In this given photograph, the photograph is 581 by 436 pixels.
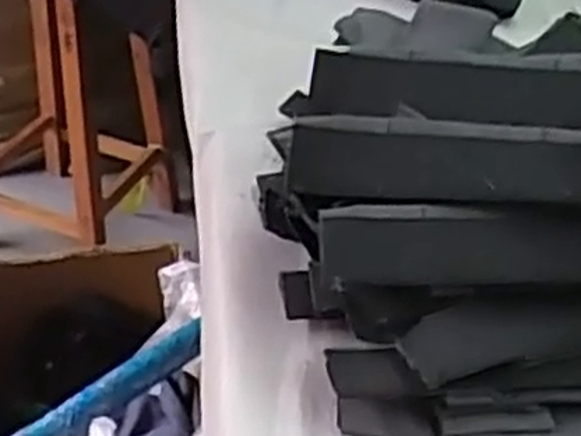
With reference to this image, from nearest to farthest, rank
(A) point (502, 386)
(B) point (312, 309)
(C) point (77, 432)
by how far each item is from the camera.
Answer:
1. (A) point (502, 386)
2. (B) point (312, 309)
3. (C) point (77, 432)

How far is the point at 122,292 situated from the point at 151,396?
22.8cm

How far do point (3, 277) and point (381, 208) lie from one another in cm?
93.6

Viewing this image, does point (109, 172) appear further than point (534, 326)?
Yes

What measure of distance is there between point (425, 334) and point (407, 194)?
0.07m

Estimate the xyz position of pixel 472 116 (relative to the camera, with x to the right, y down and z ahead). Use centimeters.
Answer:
(9.8, -5.5, 54.7)

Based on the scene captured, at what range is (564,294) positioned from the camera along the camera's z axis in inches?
19.93

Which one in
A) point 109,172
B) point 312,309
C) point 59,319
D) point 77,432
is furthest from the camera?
point 109,172

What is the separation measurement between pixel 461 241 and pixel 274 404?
0.416 feet

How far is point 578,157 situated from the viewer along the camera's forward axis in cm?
52.7

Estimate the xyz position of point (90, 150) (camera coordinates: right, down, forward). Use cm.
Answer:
(-37.7, -12.7, 187.8)

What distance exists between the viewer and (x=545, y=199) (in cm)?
51.8

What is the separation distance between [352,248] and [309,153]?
0.07m

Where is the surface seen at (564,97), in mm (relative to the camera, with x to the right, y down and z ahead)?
(150, -66, 553)

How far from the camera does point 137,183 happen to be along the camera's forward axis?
179.9cm

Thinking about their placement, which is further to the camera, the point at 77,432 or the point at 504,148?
the point at 77,432

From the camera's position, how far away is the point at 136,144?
186.0 cm

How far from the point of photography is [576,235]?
510 millimetres

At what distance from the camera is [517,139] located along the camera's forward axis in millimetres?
536

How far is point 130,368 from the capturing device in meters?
1.12

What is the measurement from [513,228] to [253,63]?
31.3 cm

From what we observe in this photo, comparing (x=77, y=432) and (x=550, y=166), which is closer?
(x=550, y=166)

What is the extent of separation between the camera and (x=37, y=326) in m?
1.42
